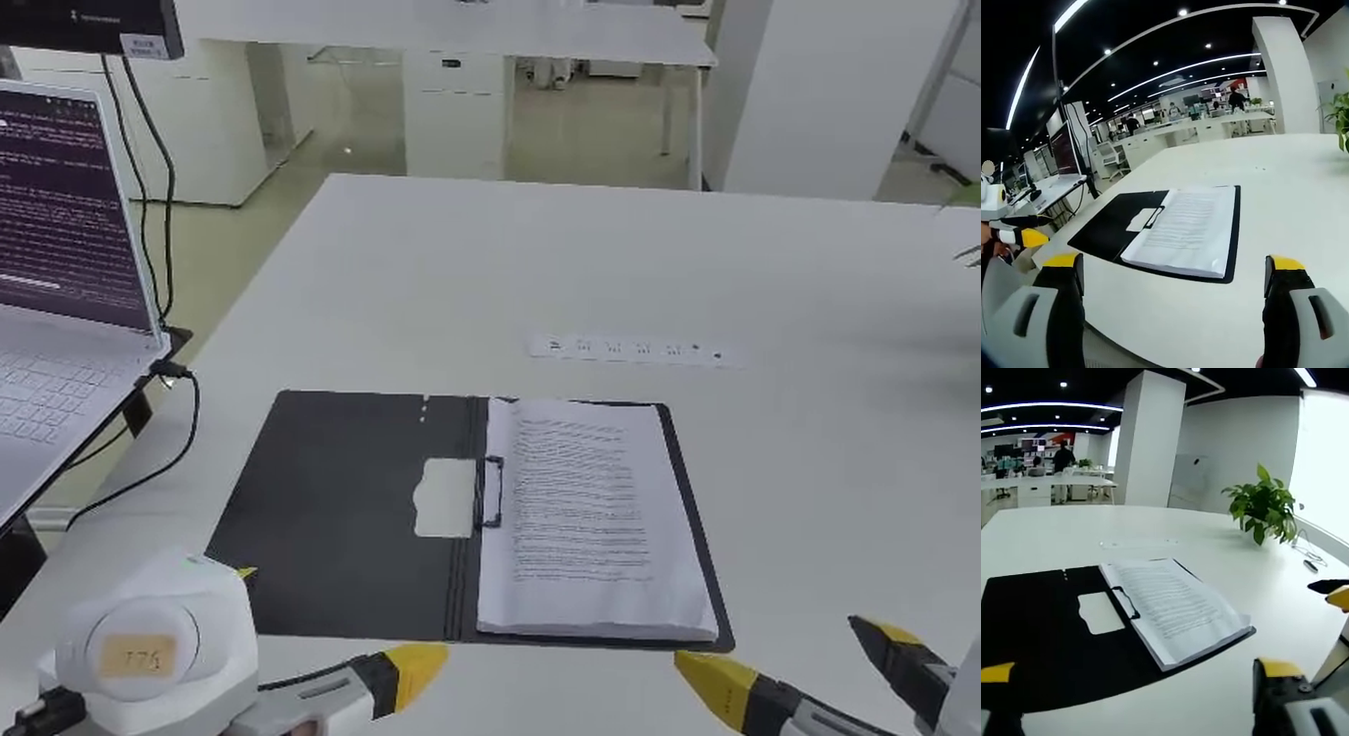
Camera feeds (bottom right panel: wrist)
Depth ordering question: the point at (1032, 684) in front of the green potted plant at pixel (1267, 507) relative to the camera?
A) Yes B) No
A
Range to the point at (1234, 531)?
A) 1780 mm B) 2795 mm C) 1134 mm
C
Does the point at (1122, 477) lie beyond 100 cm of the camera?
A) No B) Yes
B
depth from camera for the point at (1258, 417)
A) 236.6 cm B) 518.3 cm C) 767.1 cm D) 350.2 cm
A
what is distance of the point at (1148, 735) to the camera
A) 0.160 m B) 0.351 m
A
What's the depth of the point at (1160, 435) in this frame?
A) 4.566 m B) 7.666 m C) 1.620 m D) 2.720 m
D
